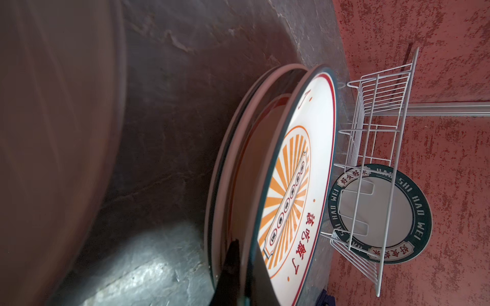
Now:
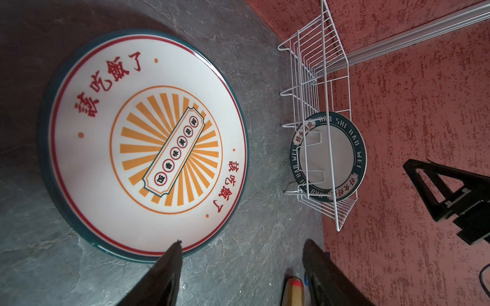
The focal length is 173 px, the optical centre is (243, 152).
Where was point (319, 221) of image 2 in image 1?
[330, 262]
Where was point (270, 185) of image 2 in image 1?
hidden
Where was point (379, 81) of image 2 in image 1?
[426, 141]
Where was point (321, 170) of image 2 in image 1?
[365, 223]
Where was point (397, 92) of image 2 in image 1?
[443, 158]
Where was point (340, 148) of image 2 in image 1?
[396, 209]
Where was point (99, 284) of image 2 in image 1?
out of view
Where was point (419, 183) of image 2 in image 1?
moved
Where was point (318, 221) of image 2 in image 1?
[330, 261]
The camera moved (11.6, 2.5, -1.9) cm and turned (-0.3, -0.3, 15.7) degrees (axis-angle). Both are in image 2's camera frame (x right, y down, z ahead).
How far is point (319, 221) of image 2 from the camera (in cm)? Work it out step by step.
Same point in image 1: (330, 262)
Lens distortion: small, but non-square pixels can throw off triangulation
Depth by eye ≈ 61.2 cm
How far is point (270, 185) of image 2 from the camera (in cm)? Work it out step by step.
Same point in image 1: hidden, so can't triangulate
Depth by eye ≈ 36.7 cm
